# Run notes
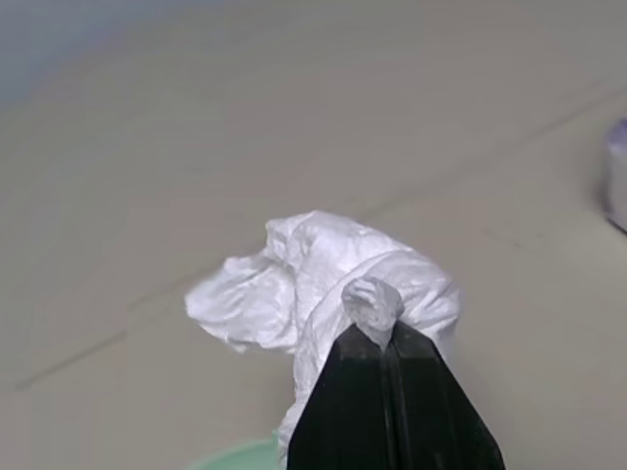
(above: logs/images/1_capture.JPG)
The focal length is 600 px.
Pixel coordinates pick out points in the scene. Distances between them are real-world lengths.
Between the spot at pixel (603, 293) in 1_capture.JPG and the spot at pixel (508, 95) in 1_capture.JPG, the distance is 8 inches.
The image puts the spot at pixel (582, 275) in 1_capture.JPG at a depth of 12 inches.
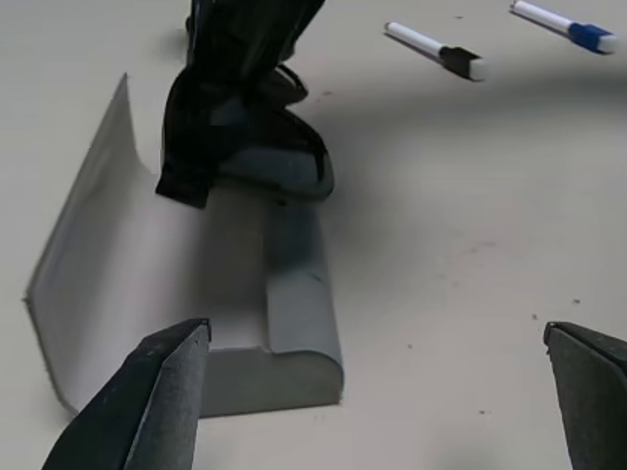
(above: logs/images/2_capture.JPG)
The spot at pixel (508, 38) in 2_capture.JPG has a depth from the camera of 17 inches.
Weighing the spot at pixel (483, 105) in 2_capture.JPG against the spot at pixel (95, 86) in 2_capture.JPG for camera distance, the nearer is the spot at pixel (483, 105) in 2_capture.JPG.
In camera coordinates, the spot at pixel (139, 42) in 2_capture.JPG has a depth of 19 inches.
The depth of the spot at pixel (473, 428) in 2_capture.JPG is 7 inches.
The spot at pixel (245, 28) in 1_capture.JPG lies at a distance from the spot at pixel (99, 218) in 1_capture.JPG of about 13 inches.
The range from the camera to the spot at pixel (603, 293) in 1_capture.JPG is 11 inches.
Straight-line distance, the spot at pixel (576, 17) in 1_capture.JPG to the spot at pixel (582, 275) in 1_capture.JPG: 11 inches.
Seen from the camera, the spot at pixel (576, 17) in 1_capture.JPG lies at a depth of 19 inches.
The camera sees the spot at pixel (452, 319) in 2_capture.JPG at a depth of 8 inches.
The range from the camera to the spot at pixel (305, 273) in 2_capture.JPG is 8 inches.
